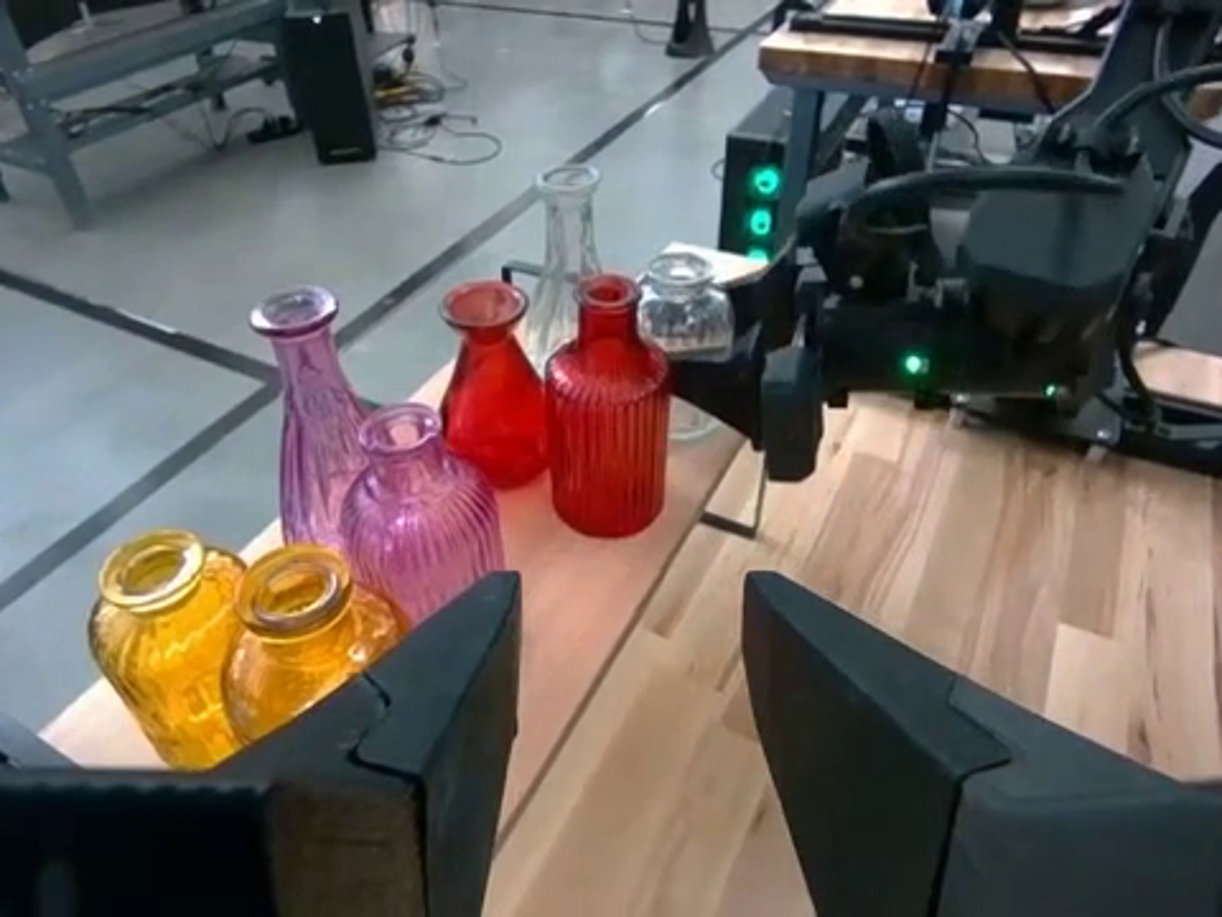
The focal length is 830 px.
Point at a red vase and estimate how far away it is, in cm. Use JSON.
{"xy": [604, 370], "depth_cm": 36.9}
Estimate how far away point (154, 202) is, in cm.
323.0
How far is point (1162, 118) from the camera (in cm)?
37.0
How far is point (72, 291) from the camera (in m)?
2.728
